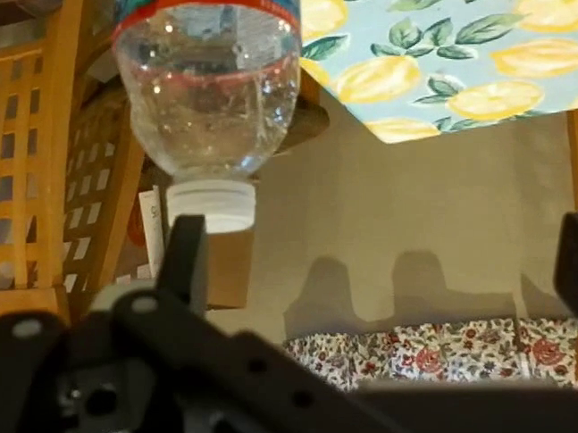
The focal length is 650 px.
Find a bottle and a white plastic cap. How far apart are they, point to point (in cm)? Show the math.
Bottle: at (205, 37), depth ≈ 20.2 cm
White plastic cap: at (213, 197), depth ≈ 20.1 cm
Difference in the image plane ≈ 5.0 cm
Depth difference = 20.2 − 20.1 = 0.1 cm
Total distance = √(difference in the image plane² + depth difference²) = √(5.0² + 0.1²) = 5.0 cm
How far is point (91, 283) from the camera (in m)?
1.00
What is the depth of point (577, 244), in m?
0.15
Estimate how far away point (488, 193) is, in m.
1.48
